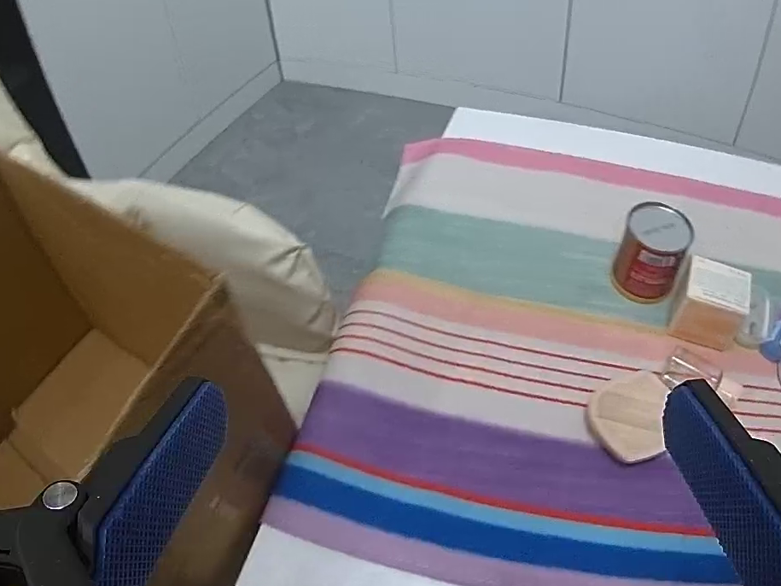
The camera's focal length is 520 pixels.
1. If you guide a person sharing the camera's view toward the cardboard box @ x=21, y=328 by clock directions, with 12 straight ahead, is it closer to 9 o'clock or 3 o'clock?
9 o'clock
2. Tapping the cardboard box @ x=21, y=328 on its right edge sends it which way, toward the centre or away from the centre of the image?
away from the centre
